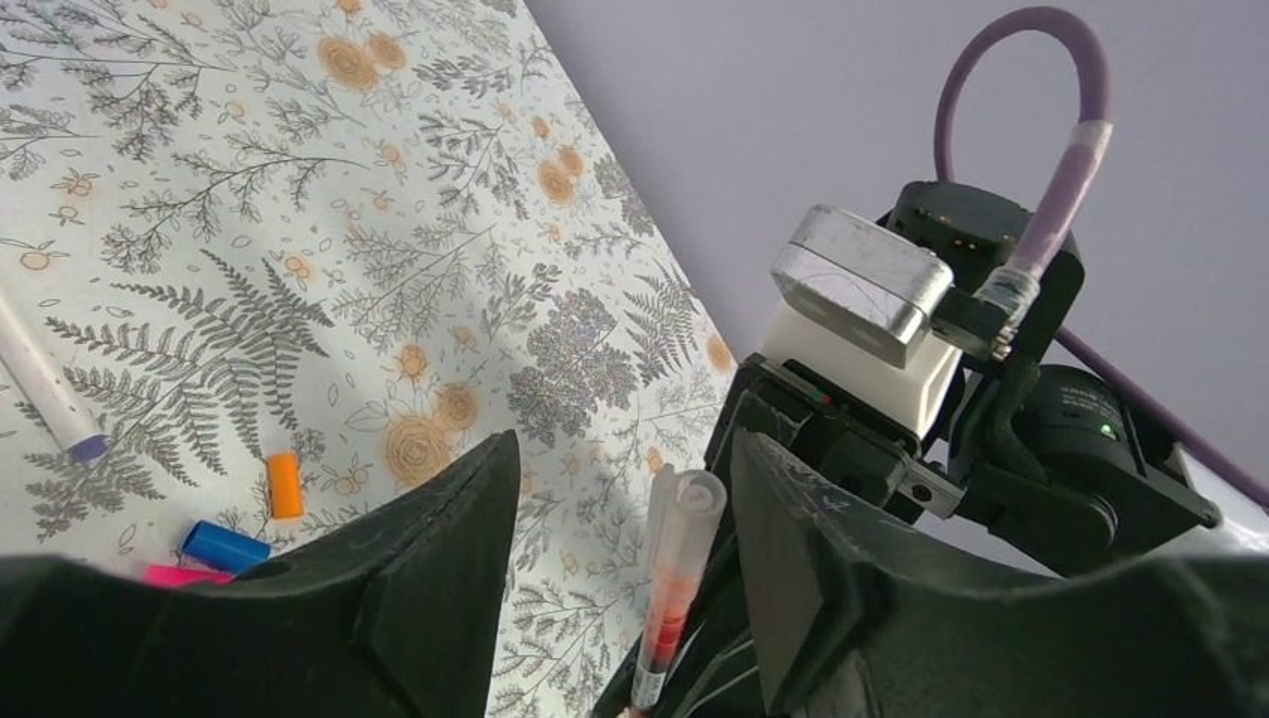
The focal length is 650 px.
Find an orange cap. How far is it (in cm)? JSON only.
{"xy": [283, 464], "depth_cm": 30.5}
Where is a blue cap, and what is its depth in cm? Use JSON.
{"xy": [231, 552], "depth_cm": 27.4}
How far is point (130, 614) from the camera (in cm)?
3.8
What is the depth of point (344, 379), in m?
0.35
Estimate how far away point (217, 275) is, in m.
0.32
